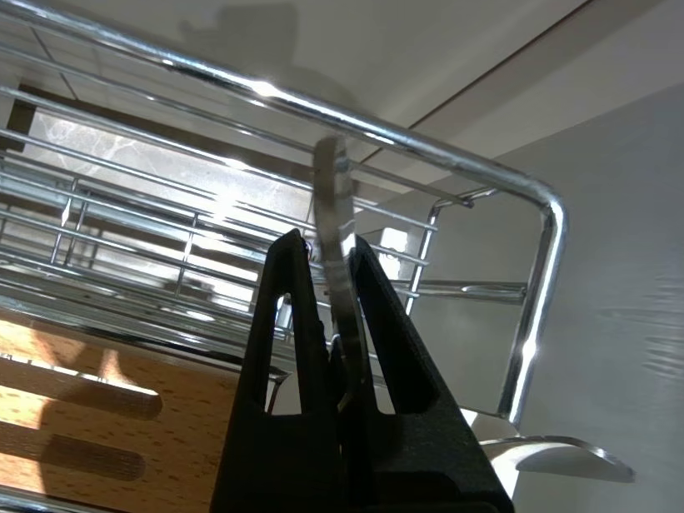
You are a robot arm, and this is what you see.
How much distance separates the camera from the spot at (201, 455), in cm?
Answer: Looks like 14.1 cm.
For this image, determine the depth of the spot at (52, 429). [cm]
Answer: I'd say 13.4 cm.
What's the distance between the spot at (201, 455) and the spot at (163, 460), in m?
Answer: They're about 0.010 m apart.
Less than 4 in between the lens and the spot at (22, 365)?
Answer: no
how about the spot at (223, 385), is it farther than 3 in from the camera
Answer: yes
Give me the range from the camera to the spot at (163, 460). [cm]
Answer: Its depth is about 13.9 cm.
